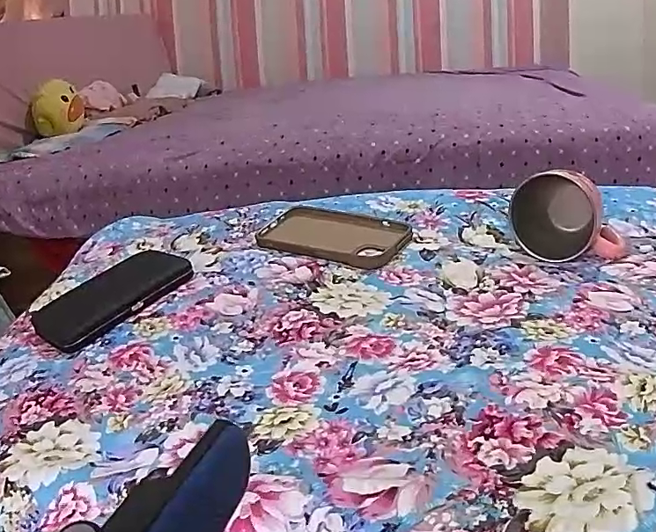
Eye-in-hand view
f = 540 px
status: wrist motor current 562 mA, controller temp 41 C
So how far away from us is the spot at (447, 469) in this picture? That's 0.245 metres.
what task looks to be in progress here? It's not clear from one frame, but it may be picking up or rearranging the items on the cloth.
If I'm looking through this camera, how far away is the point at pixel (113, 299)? 0.448 metres from the camera.
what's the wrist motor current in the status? The wrist motor current is 562 mA.
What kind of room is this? It looks like a bedroom, with a bed against the back wall.
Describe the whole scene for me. A blue floral cloth covers the surface in front, with a black case, a brown phone case and a pink mug on its side. Behind it is a bed with a purple dotted cover, a yellow plush toy and some crumpled fabric. The back wall has pink, red and pale vertical stripes.
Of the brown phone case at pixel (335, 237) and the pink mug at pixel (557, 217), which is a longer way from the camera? The brown phone case is the more distant one.
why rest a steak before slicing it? Resting lets the juices settle back into the meat, so less runs out when you cut it.
